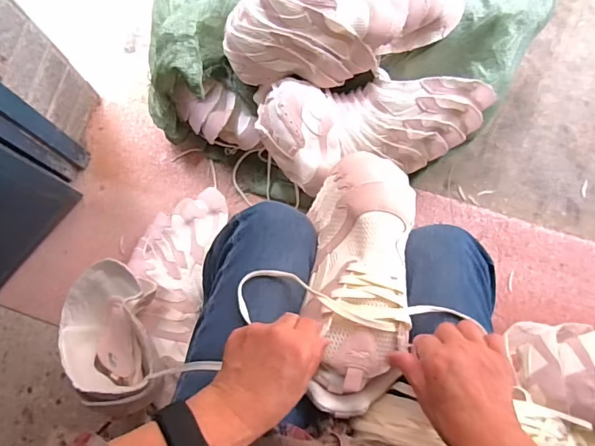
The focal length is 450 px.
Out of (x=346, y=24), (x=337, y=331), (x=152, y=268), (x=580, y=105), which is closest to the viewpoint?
(x=337, y=331)

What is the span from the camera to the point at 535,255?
3.026 feet

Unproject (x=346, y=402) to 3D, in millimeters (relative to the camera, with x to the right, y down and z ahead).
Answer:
(48, 177, 444)

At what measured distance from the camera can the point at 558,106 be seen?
1.037 meters

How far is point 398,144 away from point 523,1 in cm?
32.6

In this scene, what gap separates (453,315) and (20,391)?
85.1 cm

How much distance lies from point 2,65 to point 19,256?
365 millimetres

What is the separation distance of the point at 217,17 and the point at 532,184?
28.65 inches

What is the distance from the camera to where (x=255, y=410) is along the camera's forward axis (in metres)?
0.332

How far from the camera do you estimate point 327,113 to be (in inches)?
29.00

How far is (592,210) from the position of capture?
960 millimetres

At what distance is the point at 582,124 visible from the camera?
102.7 cm

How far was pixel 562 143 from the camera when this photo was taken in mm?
1003

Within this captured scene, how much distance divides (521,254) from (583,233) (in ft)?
0.489

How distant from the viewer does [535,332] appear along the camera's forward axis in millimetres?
817

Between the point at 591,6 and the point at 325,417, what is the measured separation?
119.8cm

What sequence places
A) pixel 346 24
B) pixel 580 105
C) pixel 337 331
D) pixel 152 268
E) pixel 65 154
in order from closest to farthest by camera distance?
1. pixel 337 331
2. pixel 346 24
3. pixel 152 268
4. pixel 65 154
5. pixel 580 105

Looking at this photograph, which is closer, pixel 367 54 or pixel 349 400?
pixel 349 400

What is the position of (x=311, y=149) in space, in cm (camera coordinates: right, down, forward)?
(2.3, -12.3, 74.5)

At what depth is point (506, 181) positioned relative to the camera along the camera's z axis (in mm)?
976

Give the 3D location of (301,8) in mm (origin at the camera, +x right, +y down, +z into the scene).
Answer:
(6, -328, 689)

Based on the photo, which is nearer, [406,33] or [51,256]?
[406,33]

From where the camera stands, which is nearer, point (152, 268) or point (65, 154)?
point (152, 268)
